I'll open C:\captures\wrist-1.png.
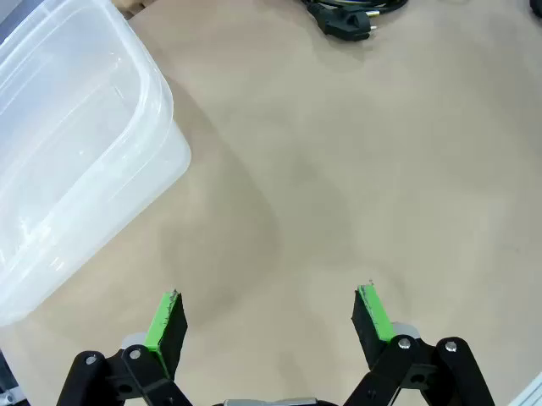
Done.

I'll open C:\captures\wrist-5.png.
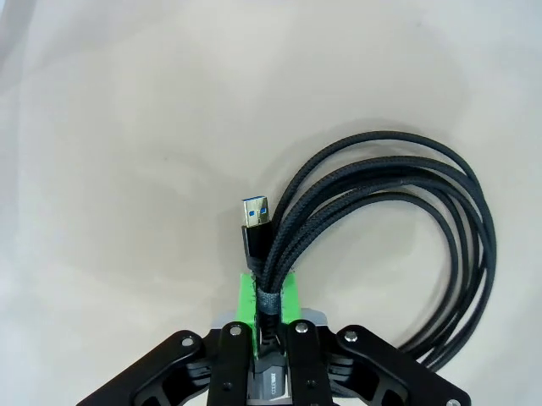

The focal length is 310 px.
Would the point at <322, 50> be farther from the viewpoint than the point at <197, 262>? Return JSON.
{"answer": false}
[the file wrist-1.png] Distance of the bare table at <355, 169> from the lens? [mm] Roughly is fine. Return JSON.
{"answer_mm": 243}
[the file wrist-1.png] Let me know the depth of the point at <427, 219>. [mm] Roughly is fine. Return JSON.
{"answer_mm": 232}
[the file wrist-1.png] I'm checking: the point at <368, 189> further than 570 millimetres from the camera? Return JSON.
{"answer": false}
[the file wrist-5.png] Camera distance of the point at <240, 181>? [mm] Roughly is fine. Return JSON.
{"answer_mm": 147}
